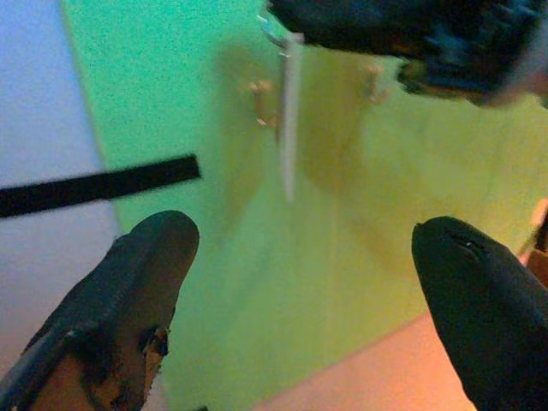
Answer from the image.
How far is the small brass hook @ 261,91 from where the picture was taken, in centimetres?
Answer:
Close to 22.9 centimetres.
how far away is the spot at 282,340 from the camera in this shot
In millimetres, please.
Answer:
Approximately 337 millimetres.
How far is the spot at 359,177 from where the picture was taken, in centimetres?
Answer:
Around 30.2 centimetres.
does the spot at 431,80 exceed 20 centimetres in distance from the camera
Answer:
nope
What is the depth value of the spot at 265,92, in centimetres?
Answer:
Its depth is about 23.1 centimetres.
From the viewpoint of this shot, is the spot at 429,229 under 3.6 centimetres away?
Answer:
nope
